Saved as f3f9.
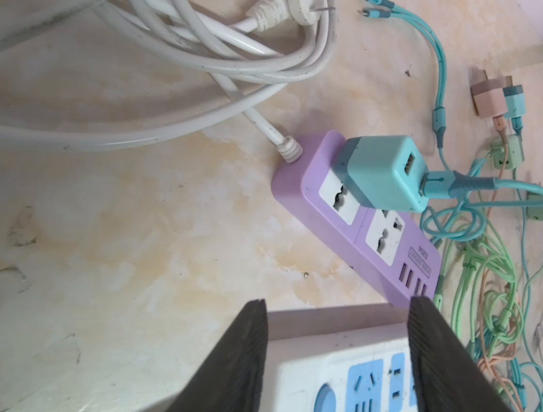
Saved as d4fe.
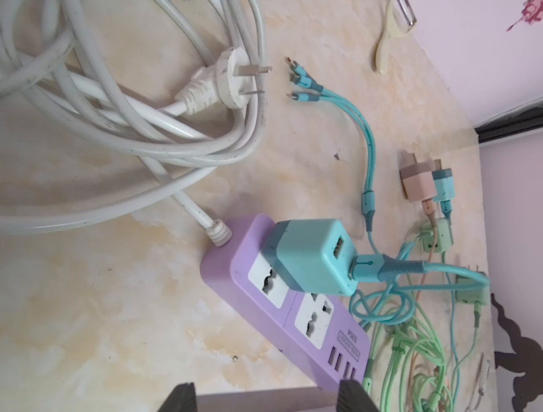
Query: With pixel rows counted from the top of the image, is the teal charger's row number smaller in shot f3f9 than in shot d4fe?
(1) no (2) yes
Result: 2
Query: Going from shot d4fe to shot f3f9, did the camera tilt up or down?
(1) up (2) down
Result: 2
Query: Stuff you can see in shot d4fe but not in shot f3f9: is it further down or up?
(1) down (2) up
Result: 2
